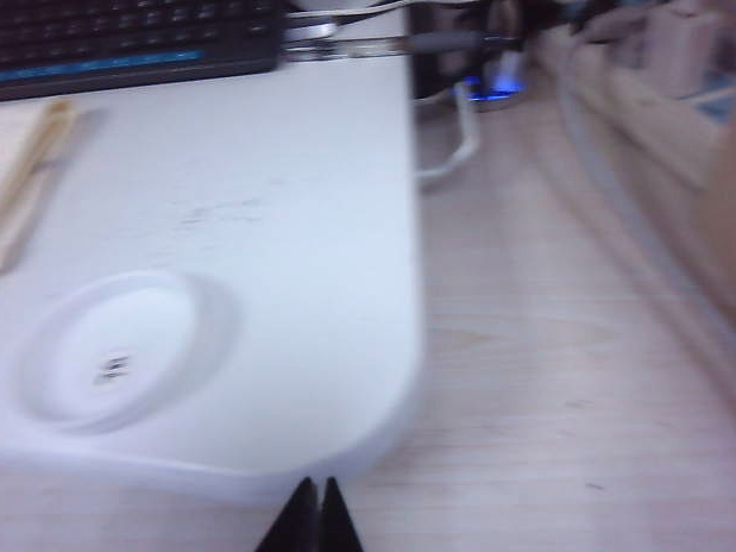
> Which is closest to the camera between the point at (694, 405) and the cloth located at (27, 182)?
That would be the point at (694, 405).
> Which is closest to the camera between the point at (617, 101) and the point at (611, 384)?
That would be the point at (611, 384).
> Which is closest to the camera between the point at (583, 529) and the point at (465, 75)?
That would be the point at (583, 529).
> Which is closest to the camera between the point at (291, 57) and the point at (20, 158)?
That would be the point at (20, 158).
